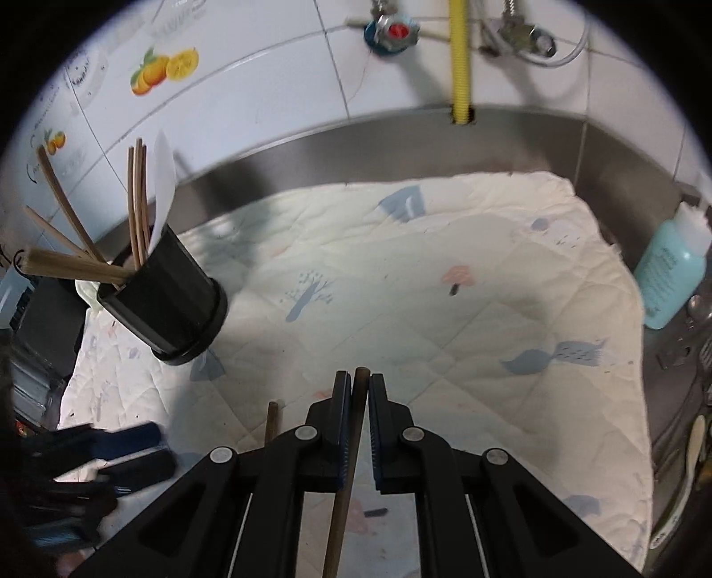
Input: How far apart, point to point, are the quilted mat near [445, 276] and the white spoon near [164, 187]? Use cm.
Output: Around 25.9 cm.
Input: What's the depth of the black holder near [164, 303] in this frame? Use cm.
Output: Around 19.7 cm.
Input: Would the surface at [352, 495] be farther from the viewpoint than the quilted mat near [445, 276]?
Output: No.
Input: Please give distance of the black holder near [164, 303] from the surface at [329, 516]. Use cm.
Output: Around 21.4 cm.
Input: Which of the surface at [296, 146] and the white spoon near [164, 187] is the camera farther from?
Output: The surface at [296, 146].
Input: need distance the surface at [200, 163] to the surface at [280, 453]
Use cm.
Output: Around 34.7 cm.
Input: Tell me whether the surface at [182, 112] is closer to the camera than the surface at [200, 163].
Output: Yes.
